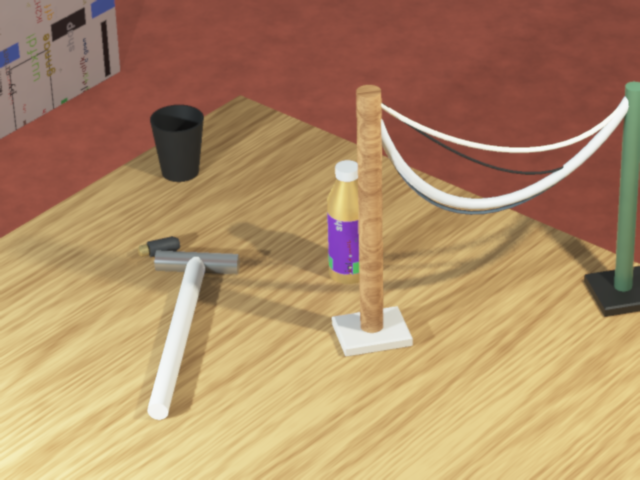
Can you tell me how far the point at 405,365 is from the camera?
9.771 feet

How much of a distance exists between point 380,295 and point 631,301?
33.2 centimetres

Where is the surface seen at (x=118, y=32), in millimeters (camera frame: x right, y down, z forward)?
(-437, -450, 5159)

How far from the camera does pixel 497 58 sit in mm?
5026

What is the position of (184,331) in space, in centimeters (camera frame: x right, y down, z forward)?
(-17.2, 11.6, 301.3)

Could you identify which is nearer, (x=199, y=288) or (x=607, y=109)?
(x=199, y=288)

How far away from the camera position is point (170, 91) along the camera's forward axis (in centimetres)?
494.4

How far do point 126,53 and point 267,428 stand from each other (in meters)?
2.316

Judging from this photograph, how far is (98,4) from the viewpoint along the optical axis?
4.882m

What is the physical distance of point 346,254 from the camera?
3.102m

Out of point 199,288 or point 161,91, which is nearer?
point 199,288

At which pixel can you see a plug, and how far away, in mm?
(159,246), 3180 mm

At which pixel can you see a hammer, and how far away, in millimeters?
[183, 314], 3037 millimeters

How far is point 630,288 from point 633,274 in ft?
0.114

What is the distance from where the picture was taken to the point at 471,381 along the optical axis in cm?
294.8

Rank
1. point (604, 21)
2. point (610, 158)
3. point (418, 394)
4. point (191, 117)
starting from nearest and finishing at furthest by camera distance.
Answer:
point (418, 394)
point (191, 117)
point (610, 158)
point (604, 21)

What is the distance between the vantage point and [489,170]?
183.50 inches

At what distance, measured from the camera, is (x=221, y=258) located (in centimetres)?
314.0

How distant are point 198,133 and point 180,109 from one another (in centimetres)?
6.0
